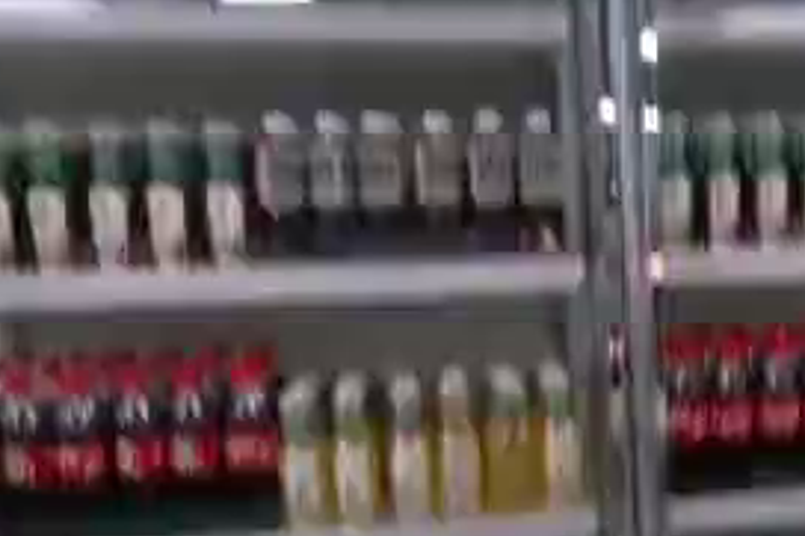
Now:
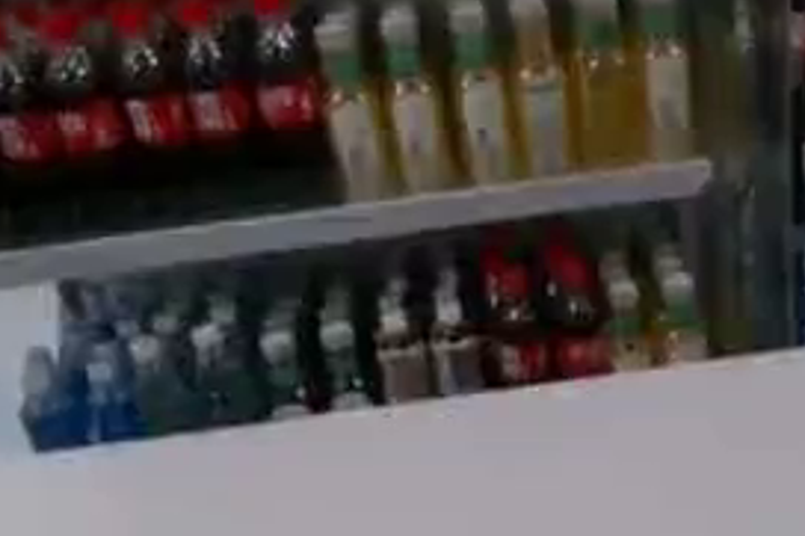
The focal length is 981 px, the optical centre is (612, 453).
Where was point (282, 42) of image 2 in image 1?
[252, 403]
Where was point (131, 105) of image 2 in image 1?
[120, 445]
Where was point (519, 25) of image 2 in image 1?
[445, 399]
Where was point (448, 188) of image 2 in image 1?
[375, 524]
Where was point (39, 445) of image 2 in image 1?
out of view
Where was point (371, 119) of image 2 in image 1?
[316, 466]
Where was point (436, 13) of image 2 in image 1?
[381, 386]
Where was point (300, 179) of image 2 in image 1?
[252, 511]
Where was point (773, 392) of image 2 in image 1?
out of view
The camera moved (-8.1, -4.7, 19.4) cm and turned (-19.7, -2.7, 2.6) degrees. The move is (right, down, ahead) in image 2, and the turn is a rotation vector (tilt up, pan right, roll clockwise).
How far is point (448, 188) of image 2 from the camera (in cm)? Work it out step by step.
Match in image 1: (375, 524)
Lens distortion: small
Without the rotation = (375, 524) rotated by (19.7, 2.7, -2.6) degrees = (412, 191)
Shift in x = 412 − 448 = -36 px
Pixels from centre = 412 − 612 = -200 px
Depth = (focal length × move right − pixels from centre × move ahead) / shift = (981 × (-8.1) − (-200) × 19.4) / (-36) = (-7946.1 − (-3880)) / (-36) = -4066.1 / (-36) = 112.9 cm
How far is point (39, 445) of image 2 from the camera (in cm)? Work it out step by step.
Match in image 1: out of view, so can't triangulate
Estimated depth ≈ 118.6 cm
